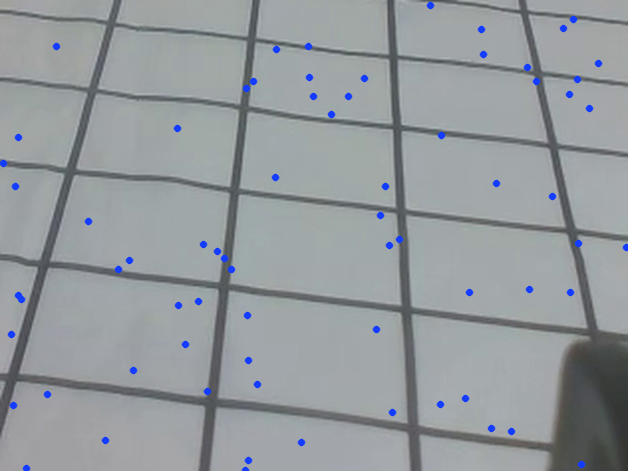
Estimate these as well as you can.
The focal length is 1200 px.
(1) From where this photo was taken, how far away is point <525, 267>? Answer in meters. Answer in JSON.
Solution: {"value_m": 0.335}
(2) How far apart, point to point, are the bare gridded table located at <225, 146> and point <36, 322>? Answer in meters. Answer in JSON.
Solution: {"value_m": 0.090}
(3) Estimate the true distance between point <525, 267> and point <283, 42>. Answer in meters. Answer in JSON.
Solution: {"value_m": 0.119}
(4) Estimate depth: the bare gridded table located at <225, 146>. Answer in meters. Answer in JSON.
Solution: {"value_m": 0.356}
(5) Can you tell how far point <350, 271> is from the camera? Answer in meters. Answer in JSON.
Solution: {"value_m": 0.324}
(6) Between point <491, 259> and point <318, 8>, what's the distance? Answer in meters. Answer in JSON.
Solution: {"value_m": 0.129}
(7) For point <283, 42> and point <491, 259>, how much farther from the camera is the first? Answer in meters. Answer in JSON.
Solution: {"value_m": 0.066}
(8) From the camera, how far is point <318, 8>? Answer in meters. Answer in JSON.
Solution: {"value_m": 0.420}
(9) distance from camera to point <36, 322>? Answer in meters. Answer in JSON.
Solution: {"value_m": 0.293}
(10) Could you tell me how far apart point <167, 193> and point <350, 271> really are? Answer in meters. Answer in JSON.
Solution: {"value_m": 0.056}
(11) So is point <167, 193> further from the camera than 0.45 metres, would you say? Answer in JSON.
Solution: {"value": false}
